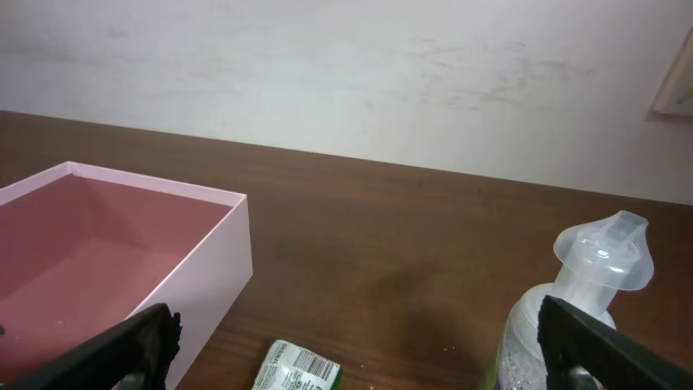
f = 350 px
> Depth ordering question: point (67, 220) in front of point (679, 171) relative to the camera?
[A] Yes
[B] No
[A] Yes
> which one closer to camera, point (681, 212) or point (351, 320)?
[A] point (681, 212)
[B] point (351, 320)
[B] point (351, 320)
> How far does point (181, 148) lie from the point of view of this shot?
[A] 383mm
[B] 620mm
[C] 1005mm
[B] 620mm
